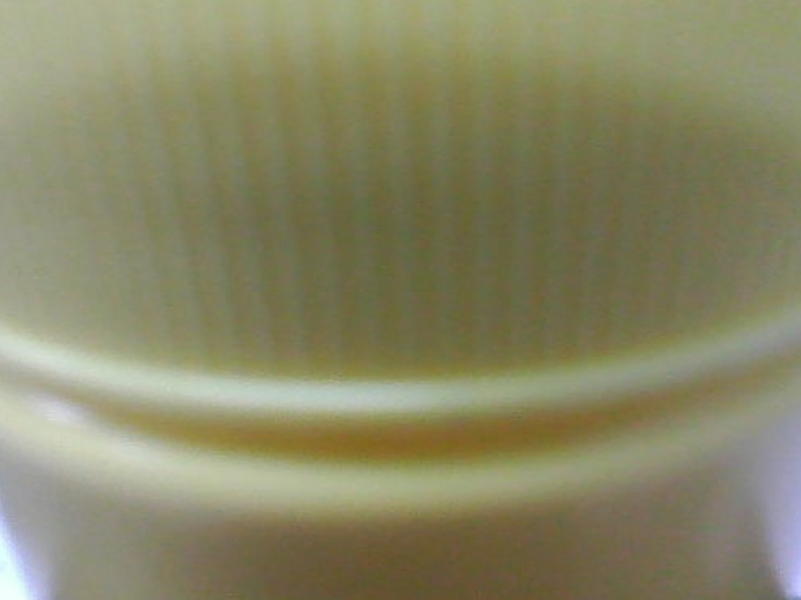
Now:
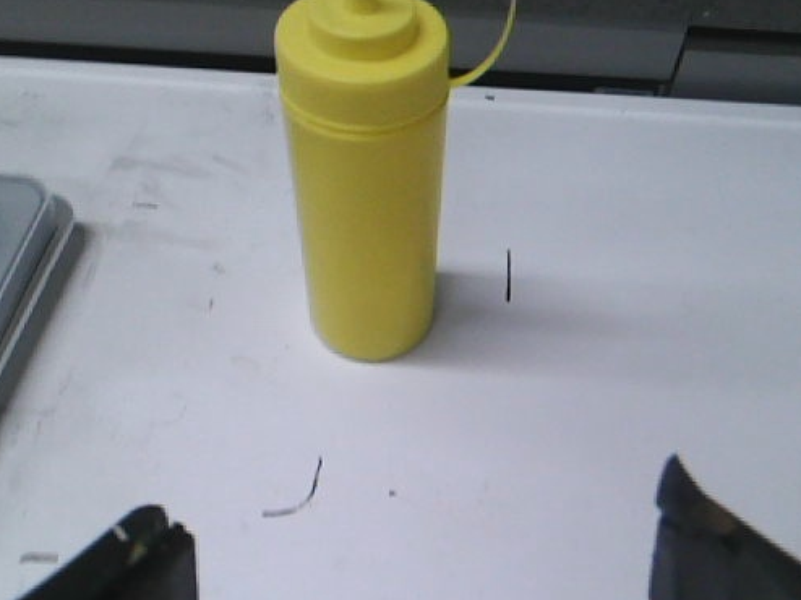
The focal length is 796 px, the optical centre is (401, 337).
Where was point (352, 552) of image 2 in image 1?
out of view
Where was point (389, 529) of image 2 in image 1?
out of view
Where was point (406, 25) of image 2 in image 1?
out of view
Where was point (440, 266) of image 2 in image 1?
out of view
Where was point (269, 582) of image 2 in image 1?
out of view
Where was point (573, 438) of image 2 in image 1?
out of view
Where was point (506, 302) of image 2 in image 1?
out of view
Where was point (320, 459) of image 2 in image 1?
out of view
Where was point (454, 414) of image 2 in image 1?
out of view
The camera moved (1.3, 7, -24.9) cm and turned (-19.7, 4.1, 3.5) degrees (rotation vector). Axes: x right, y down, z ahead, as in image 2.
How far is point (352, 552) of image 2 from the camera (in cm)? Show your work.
In image 1: out of view, so can't triangulate
Depth ≈ 33.5 cm
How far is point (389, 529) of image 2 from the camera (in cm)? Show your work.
In image 1: out of view, so can't triangulate
Depth ≈ 34.1 cm
